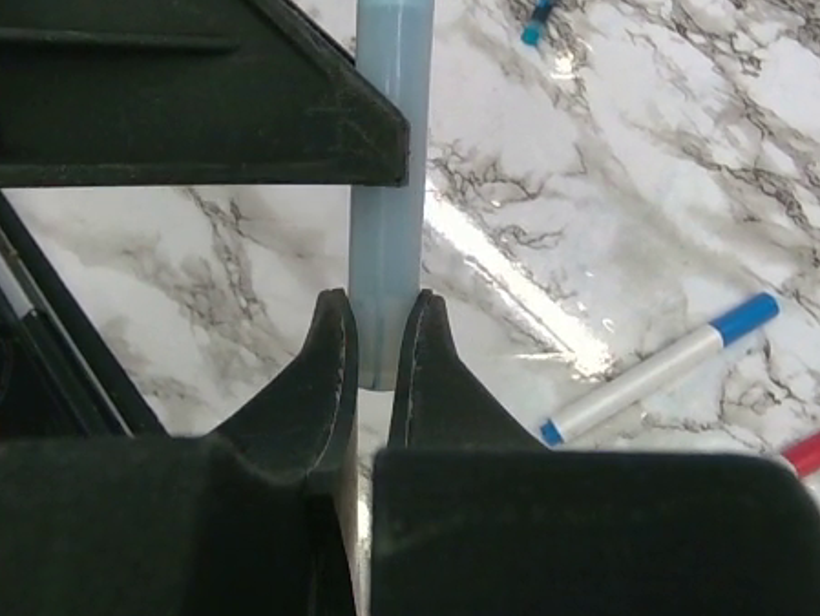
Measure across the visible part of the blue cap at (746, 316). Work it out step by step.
True size ≈ 2.9 cm
Edges: (720, 333), (775, 300)
Size in pixels = √((775 - 720)² + (333 - 300)²) = 64 px
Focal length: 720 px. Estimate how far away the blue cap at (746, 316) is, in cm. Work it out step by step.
Distance from the camera = focal length · true size / size in pixels = 720 · 2.9 / 64 = 32.6 cm
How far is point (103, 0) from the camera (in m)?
0.12
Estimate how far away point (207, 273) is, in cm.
39.4
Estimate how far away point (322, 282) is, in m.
0.38
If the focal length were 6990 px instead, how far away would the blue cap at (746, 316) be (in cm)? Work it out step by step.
Distance from the camera = focal length · true size / size in pixels = 6990 · 2.9 / 64 = 316.7 cm
